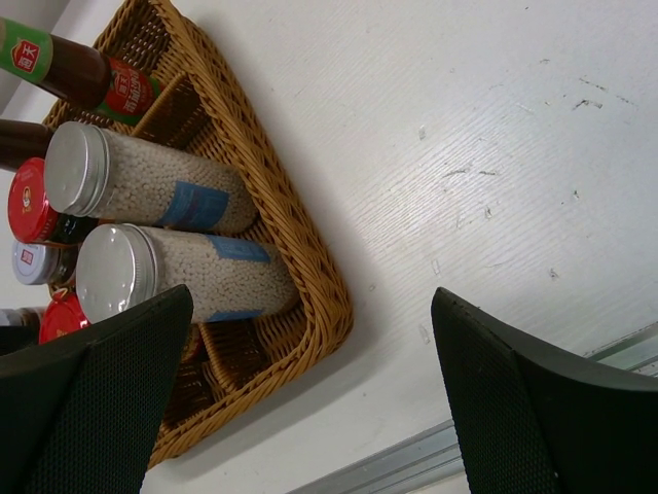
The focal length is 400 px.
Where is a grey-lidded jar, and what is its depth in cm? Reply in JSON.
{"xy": [106, 174], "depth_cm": 24.0}
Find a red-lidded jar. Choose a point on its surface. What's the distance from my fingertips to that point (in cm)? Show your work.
Where the fingertips would meet: pixel (312, 298), depth ~ 14.9 cm
Red-lidded jar: pixel (35, 223), depth ~ 29.2 cm
Ahead = object depth - fingertip depth = 29.2 - 14.9 = 14.3 cm
Right of the fingertips ~ -20.9 cm
Down from the fingertips ~ -3.8 cm
Total distance = sqrt(ahead**2 + right**2 + down**2) = sqrt(14.3**2 + (-20.9)**2 + (-3.8)**2) = 25.6 cm
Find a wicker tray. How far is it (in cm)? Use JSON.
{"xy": [207, 107], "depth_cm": 32.5}
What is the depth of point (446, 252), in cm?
28.2
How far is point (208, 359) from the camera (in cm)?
35.9
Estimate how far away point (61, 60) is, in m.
0.318
